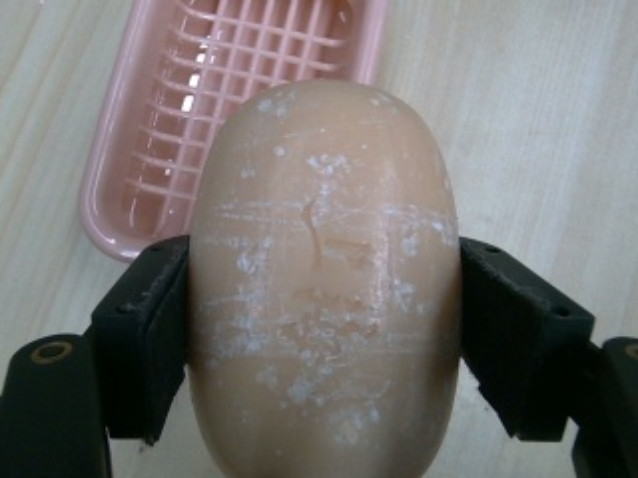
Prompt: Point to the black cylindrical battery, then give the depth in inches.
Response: No black cylindrical battery in view.

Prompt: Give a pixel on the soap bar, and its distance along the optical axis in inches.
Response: <323, 277>, 2.9 inches

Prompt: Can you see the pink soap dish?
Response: Yes.

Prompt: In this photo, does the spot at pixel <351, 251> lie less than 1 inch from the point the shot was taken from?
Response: No.

